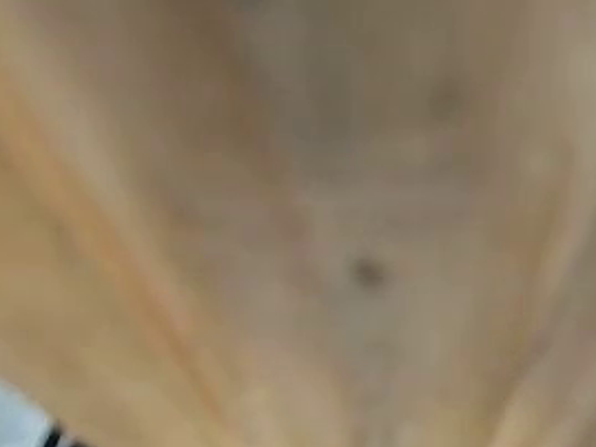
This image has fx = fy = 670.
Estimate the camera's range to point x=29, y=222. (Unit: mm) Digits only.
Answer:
52
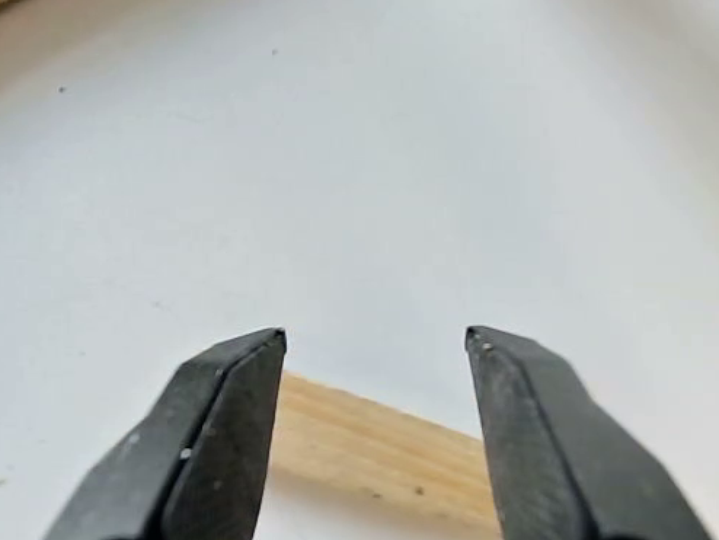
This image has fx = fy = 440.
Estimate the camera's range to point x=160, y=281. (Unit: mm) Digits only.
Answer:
126
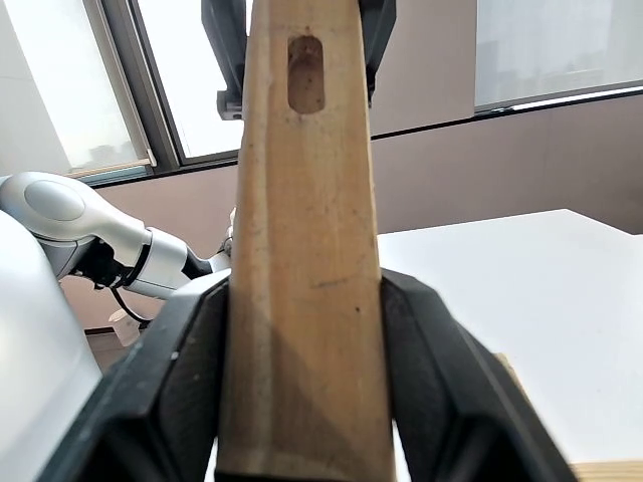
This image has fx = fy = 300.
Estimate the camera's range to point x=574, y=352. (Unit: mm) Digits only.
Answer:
379
